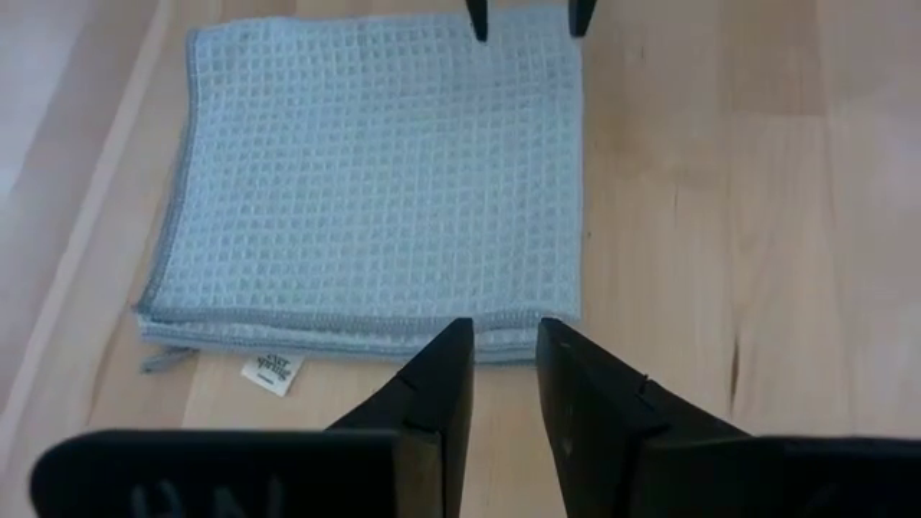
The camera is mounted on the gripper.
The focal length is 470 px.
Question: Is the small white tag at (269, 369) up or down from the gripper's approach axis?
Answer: down

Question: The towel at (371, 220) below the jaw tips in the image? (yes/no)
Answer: No.

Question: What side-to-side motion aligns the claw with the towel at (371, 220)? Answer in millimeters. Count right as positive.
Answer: -55

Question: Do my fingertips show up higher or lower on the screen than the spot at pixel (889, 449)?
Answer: Higher.

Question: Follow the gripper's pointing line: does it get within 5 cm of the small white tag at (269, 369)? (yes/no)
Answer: No.

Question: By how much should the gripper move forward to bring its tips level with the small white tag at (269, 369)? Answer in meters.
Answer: 0.085

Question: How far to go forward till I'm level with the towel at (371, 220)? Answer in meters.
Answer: 0.123

